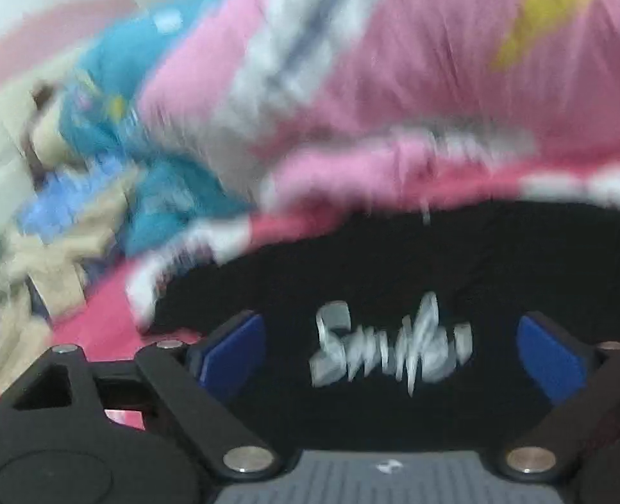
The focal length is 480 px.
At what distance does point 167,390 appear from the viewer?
79 mm

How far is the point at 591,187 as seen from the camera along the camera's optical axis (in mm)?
453

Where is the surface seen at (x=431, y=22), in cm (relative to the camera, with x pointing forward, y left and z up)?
(47.1, -12.8, 25.2)

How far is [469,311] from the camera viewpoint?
1.286 feet

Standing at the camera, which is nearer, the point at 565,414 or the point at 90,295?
the point at 565,414

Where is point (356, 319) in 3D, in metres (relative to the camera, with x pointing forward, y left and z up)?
(0.450, -0.043, -0.063)

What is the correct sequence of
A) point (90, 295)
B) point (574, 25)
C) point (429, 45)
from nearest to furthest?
point (574, 25) < point (429, 45) < point (90, 295)

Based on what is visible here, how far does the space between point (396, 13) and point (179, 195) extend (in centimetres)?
44.0

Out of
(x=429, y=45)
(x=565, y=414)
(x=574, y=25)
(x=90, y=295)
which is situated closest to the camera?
(x=565, y=414)

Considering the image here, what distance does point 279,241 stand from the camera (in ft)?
2.015

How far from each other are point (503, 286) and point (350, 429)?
0.180 metres

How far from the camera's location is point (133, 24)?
84.1cm

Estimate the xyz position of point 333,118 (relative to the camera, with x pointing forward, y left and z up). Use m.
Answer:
(0.582, -0.027, 0.166)

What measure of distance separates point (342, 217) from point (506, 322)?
279 millimetres

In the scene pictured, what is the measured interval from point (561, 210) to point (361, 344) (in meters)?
0.242

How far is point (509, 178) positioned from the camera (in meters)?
0.527

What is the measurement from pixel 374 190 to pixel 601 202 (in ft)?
0.879

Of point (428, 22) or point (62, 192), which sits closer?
point (428, 22)

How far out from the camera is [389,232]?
1.743 feet

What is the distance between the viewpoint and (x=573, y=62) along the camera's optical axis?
1.351 ft

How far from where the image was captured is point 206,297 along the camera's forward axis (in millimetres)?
583

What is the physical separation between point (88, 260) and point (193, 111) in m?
0.355
